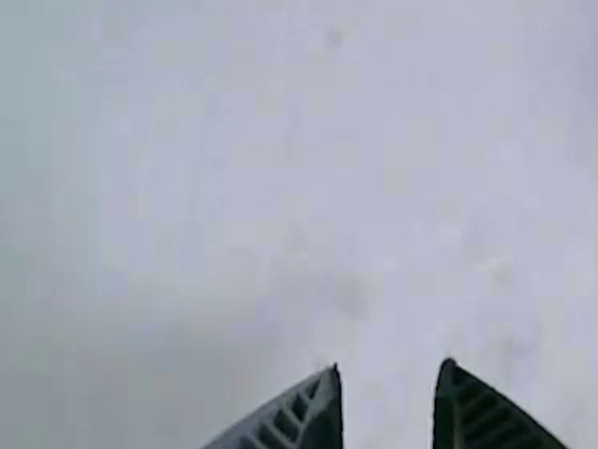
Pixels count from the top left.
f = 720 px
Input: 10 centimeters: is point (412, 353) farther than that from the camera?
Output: yep
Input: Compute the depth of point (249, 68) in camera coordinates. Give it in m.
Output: The depth is 0.244 meters.
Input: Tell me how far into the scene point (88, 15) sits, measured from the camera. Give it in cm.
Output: Approximately 26.2 centimeters.
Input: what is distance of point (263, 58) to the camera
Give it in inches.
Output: It's about 9.6 inches away.
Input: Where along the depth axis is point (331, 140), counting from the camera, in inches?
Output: 9.0 inches from the camera.
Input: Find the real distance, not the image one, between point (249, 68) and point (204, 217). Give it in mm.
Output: Roughly 54 millimeters in a straight line.
